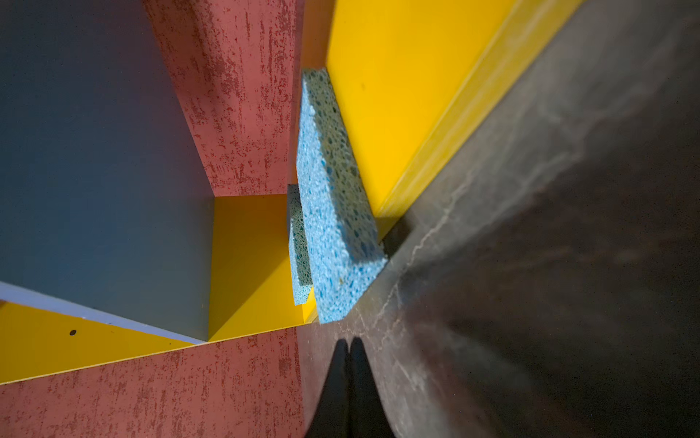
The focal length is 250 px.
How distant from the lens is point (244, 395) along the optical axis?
59.3cm

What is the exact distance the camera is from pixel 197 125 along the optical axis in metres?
0.484

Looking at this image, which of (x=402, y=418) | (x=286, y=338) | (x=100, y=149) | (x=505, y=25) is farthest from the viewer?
(x=286, y=338)

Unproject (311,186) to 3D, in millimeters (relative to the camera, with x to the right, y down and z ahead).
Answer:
(-19, -14, 139)

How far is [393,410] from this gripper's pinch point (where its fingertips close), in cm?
4.8

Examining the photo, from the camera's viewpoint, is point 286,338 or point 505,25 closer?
point 505,25

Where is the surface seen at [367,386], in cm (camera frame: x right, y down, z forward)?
(0.6, 4.5, 6.9)

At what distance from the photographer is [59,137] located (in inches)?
4.01

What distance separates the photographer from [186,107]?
44.6cm

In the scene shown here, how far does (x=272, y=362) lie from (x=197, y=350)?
184 mm

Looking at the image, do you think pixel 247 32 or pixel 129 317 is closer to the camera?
pixel 129 317

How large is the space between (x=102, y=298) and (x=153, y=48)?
182 millimetres

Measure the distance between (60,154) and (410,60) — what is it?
142mm

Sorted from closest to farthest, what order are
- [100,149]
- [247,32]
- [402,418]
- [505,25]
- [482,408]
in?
[505,25] < [482,408] < [402,418] < [100,149] < [247,32]

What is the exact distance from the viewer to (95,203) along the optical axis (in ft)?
0.397

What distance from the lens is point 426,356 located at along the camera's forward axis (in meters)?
0.088

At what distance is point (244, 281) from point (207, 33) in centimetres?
33.6

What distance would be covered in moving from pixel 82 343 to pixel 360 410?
1.250 ft

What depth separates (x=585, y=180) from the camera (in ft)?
0.134

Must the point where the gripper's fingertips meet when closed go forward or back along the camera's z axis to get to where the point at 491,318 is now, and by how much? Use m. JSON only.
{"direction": "back", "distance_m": 0.034}

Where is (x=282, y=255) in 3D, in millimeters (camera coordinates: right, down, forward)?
(-93, 59, 370)

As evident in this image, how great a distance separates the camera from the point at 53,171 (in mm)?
98

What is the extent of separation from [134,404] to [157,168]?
0.634m

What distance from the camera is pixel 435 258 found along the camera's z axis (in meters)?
0.080

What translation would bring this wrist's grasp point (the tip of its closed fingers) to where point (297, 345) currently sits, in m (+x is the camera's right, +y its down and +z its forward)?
(-0.127, 0.285, 0.574)

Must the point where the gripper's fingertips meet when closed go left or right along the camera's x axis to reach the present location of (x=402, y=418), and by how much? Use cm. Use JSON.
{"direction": "right", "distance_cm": 2.6}
